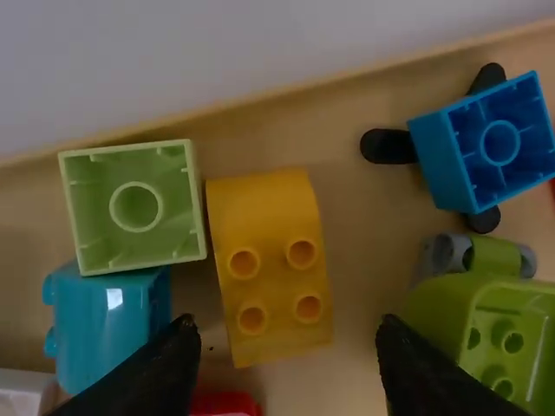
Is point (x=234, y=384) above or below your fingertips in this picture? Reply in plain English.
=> In the picture, point (x=234, y=384) is below the fingertips.
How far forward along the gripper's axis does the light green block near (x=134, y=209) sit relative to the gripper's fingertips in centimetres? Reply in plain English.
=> Something like 1.4 cm.
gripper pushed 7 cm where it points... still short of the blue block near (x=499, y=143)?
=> no
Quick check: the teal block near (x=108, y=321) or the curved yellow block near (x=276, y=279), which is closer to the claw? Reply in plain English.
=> It's the curved yellow block.
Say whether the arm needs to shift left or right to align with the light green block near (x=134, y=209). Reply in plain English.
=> Left.
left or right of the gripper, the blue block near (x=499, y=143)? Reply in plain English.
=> Easy: right.
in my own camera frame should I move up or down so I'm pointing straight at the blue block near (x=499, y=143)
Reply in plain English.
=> Nudge it up.
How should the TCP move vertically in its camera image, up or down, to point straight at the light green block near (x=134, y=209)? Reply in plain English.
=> Go up to aim at the light green block near (x=134, y=209).
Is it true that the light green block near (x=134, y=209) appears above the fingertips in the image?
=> Yes.
